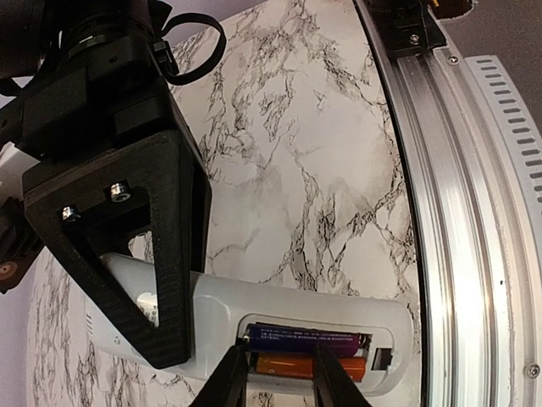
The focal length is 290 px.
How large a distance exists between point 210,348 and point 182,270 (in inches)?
1.29

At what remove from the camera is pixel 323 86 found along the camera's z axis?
0.926 ft

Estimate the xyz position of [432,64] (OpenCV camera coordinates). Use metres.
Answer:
(0.157, -0.146, 0.232)

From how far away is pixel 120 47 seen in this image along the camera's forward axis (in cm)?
6.8

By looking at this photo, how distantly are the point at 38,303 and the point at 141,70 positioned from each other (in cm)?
60.7

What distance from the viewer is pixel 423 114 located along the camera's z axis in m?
0.22

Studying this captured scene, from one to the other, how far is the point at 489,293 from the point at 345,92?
0.22 metres

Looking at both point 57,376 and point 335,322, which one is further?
point 57,376

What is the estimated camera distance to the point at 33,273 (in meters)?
0.47

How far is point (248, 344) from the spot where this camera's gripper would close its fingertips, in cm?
1.2

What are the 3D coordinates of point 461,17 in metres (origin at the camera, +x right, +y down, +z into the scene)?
(0.217, -0.225, 0.233)

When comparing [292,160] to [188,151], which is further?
[292,160]

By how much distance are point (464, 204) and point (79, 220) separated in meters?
0.23

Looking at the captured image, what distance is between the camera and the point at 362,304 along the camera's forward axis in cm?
10.3

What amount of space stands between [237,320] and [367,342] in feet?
0.17

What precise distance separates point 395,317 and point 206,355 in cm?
7.4

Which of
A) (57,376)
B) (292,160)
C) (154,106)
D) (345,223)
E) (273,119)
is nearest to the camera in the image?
(154,106)

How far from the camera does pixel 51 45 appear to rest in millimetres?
99

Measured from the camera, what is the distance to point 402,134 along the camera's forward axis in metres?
0.22

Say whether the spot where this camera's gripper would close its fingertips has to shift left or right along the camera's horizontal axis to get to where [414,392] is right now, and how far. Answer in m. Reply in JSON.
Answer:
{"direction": "right", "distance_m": 0.093}

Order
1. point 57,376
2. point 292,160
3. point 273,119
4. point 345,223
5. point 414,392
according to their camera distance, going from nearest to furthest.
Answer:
point 414,392
point 345,223
point 292,160
point 273,119
point 57,376

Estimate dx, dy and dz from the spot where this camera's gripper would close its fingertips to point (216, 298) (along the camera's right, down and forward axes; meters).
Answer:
(-0.023, -0.021, 0.006)

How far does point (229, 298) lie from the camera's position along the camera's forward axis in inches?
3.93

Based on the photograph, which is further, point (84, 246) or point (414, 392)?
point (414, 392)

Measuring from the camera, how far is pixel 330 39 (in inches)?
12.10

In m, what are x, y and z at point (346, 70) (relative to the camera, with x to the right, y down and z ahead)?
(0.076, -0.149, 0.277)

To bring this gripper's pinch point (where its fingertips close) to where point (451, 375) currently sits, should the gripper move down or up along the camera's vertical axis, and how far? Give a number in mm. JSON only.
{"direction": "down", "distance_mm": 57}
